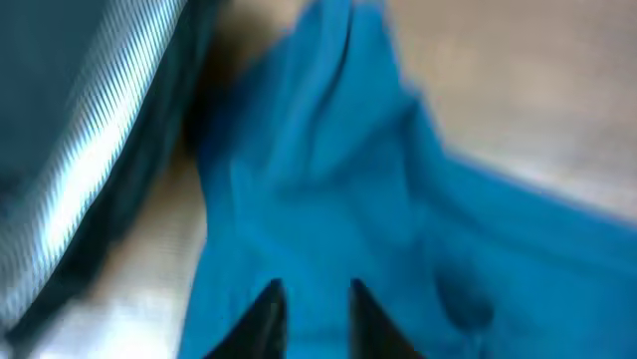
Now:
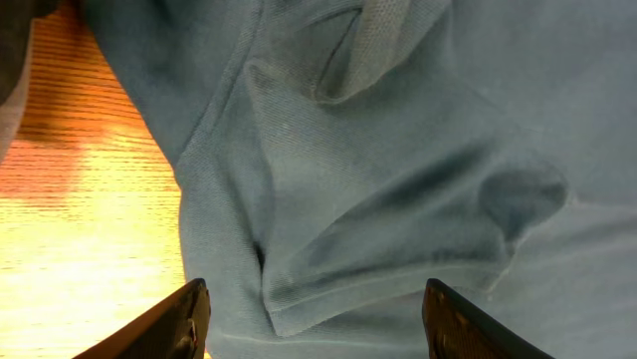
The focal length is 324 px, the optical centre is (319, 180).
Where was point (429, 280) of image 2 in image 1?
on the gripper
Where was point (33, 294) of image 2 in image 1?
out of view
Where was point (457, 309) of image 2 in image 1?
on the gripper
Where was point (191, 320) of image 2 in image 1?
on the gripper
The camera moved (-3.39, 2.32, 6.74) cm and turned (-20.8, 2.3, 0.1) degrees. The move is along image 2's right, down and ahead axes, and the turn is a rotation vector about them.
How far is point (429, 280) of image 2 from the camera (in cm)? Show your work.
In image 1: it moves with the camera, so can't triangulate
Estimated depth ≈ 9.8 cm
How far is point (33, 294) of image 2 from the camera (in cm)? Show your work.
In image 1: out of view, so can't triangulate
Estimated depth ≈ 17.4 cm
